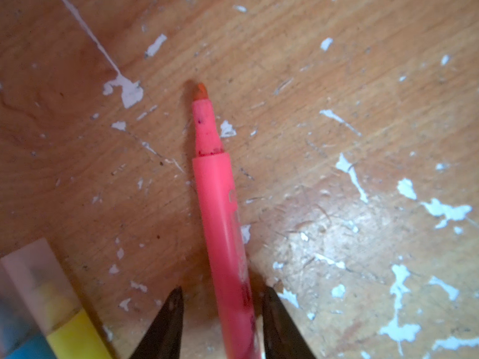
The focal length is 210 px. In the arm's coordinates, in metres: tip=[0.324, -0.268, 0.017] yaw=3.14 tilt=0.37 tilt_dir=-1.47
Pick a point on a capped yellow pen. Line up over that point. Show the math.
Capped yellow pen: at (79, 340)
Spot straight below the gripper: (216, 301)
Offset right in the picture ≈ -0.060 m
Offset up in the picture ≈ -0.014 m
Picture right, in the arm's axes = (cos(yaw), sin(yaw)) = (cos(3.14), sin(3.14)) = (-1.000, 0.002)
Picture up, in the arm's axes = (-sin(yaw), cos(yaw)) = (-0.002, -1.000)
Move = offset right * picture right + offset up * picture up = -0.060 * (-1.000, 0.002) + (-0.014) * (-0.002, -1.000) = (0.060, 0.014) m
New position = tip + move = (0.324, -0.268) + (0.060, 0.014) = (0.384, -0.254) m
Distance to move = sqrt(0.060^2 + 0.014^2) = 0.062 m
Lined up to begin with (within 0.02 m)? 0.062 >= 0.02, so no
